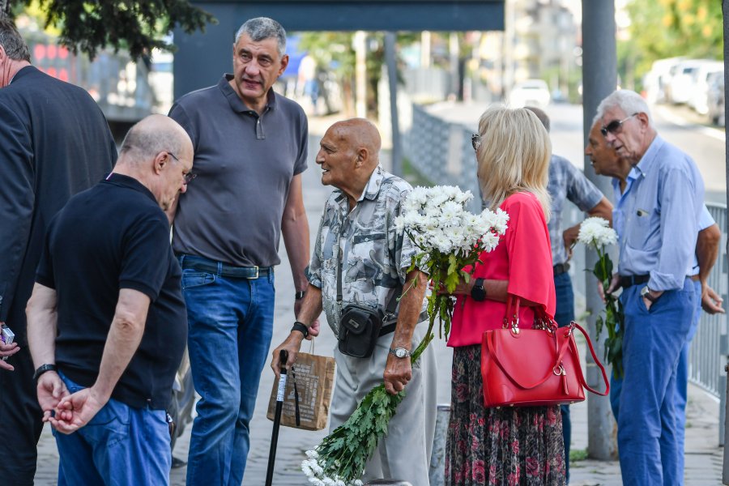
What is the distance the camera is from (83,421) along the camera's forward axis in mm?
5907

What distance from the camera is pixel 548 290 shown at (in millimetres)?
7572

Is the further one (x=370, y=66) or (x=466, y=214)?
(x=370, y=66)

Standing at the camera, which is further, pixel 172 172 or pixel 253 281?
pixel 253 281

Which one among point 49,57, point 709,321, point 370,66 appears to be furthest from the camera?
point 370,66

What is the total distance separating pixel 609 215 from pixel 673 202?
2.36m

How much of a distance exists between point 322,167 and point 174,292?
204cm

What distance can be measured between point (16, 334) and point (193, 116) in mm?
1446

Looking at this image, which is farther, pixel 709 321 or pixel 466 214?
pixel 709 321

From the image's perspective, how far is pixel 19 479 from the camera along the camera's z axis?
7810 millimetres

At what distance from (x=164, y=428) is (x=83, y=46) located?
23.9 ft

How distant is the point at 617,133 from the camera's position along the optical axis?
30.6 ft

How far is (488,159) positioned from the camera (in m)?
7.80

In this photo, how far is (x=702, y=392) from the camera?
1516 centimetres

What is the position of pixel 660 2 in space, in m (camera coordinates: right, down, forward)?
(8.87, -7.22, 60.46)

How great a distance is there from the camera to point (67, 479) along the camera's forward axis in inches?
248

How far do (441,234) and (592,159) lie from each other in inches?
97.8

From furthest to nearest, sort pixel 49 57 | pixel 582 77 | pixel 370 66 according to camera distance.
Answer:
1. pixel 370 66
2. pixel 49 57
3. pixel 582 77

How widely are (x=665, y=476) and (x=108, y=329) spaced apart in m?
4.06

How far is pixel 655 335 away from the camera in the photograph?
9.00 meters

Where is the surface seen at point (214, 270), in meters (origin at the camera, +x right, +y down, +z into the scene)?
(-0.65, 0.12, 8.69)

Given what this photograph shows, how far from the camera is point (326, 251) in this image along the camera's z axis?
825 centimetres

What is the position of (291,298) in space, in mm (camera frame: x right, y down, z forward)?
(-815, 617, 22420)
